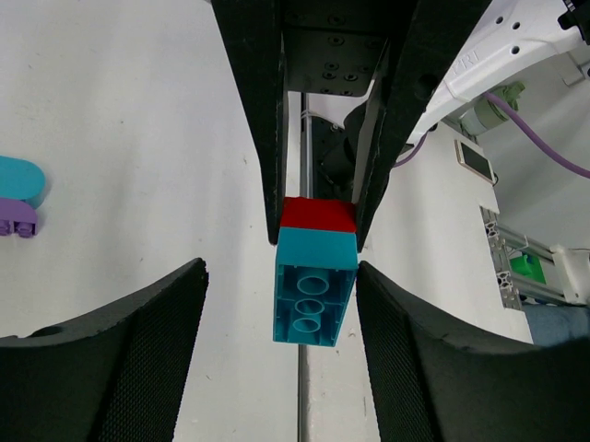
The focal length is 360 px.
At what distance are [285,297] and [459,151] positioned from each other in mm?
869

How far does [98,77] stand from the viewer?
412 mm

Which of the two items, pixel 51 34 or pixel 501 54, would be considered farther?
pixel 51 34

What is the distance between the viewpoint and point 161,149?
16.76 inches

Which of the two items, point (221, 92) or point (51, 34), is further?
point (221, 92)

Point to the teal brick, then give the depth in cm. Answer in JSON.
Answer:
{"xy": [313, 295], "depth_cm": 14.7}

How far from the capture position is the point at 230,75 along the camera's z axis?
0.536 meters

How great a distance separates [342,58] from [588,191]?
1.305 m

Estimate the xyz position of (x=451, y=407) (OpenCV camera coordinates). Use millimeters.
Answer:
(27, 31, 60)

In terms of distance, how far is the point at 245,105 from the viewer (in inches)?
4.96

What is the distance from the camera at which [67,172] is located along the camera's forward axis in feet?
1.167

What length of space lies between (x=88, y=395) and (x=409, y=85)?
11.9 centimetres

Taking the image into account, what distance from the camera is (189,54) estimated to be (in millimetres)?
503

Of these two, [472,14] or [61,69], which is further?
[61,69]

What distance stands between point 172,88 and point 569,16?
426mm

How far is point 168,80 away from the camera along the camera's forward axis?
467 mm

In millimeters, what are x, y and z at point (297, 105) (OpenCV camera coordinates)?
(6, -196, 599)

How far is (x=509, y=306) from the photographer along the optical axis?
0.763 m
